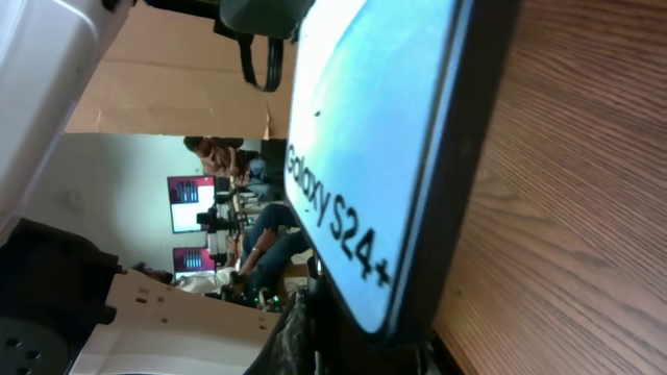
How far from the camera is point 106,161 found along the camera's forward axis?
3.634 m

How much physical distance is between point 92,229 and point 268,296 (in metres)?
2.938

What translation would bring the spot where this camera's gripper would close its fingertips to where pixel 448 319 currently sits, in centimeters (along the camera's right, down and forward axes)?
(13.2, 11.4, 28.0)

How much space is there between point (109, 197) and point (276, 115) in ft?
12.112

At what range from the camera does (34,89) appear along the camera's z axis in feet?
0.558

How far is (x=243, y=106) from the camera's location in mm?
750

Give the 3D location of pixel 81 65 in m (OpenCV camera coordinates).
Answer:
(-0.132, -0.064, 0.178)

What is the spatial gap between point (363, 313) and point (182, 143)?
13.411ft

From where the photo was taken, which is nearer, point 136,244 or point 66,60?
point 66,60

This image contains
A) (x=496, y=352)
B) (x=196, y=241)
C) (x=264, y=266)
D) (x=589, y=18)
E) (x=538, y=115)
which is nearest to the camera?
(x=589, y=18)

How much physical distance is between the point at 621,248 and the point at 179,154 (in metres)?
4.038

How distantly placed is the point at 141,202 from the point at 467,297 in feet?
13.354

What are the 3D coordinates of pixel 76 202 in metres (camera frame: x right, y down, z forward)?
(-2.732, 0.180, 3.603)

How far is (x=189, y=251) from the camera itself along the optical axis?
302.8 cm

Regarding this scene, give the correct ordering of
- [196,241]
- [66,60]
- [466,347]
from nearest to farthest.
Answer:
1. [66,60]
2. [466,347]
3. [196,241]

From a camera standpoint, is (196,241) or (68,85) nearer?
(68,85)

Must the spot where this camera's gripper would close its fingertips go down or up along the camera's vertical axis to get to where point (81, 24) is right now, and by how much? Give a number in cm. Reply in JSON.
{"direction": "up", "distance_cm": 11.6}

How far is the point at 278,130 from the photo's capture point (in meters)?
0.822

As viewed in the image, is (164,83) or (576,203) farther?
(164,83)

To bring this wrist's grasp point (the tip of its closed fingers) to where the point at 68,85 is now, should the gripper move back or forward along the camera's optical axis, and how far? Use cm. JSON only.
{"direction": "forward", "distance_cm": 8.4}

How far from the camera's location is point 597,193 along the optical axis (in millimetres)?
228

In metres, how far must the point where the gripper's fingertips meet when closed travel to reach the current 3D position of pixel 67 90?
0.185

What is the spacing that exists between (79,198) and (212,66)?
3.835 metres

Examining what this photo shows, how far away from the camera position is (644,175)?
0.667ft

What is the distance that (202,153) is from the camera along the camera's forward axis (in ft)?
12.243

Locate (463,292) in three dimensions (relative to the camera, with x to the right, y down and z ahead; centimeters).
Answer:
(13.9, 11.1, 35.2)

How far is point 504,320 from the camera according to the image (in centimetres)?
30.4
